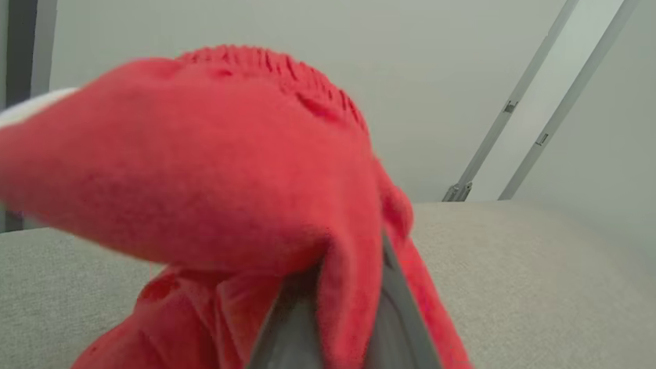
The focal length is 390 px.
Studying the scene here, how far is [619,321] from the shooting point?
0.411 meters

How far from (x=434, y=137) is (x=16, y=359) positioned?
92.8 cm

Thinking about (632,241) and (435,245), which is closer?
(435,245)

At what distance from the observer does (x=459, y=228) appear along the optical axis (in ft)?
1.598

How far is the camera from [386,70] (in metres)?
0.758

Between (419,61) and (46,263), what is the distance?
72.5 centimetres

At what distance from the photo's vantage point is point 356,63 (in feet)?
2.307

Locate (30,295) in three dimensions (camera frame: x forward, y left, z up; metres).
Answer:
(0.226, 0.175, -0.065)

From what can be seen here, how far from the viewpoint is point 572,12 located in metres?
0.983

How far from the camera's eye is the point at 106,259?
0.879 ft

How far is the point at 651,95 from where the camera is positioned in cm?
84.5

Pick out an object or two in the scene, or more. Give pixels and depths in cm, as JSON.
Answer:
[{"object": "seat", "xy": [592, 316], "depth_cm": 39.6}]

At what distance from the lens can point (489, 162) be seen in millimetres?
1210

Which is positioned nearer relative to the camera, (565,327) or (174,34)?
(565,327)

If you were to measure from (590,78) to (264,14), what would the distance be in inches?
35.05

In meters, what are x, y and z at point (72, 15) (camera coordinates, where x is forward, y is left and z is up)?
(0.439, 0.289, 0.192)

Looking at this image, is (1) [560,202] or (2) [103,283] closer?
(2) [103,283]

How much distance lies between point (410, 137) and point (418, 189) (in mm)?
216
